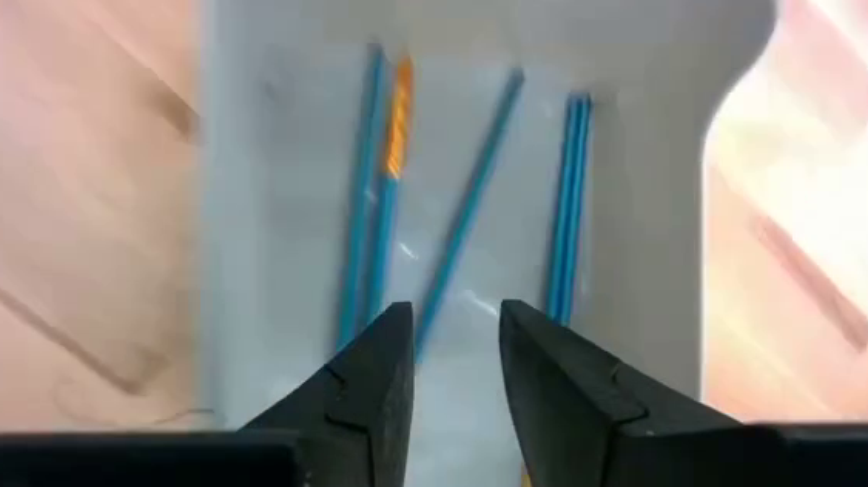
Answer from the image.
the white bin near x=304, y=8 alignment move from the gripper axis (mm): left 51, then up 73
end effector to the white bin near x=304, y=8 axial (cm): 10.2
